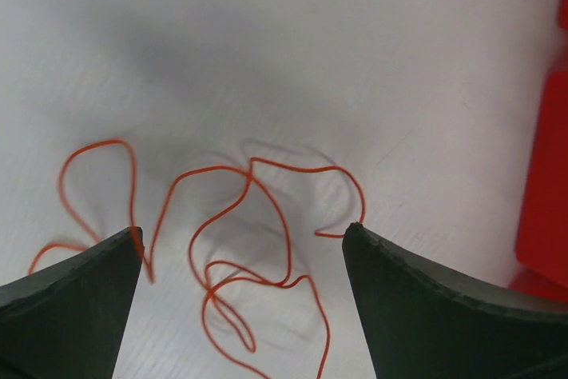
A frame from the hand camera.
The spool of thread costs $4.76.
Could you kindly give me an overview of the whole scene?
A thin orange-red string or wire lies in loose, tangled loops on a pale grey surface. Two dark gripper fingers reach in from the lower left and lower right corners. Part of a bright red object is visible along the right edge.

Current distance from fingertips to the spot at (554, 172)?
approx. 0.154 m

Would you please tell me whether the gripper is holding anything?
The gripper doesn't appear to be holding anything, as its dark fingers are apart with open space between them.

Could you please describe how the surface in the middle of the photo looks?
It is a pale grey, smooth-looking surface with soft, blurry lighter spots towards the left.

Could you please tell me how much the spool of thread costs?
It costs $4.76.

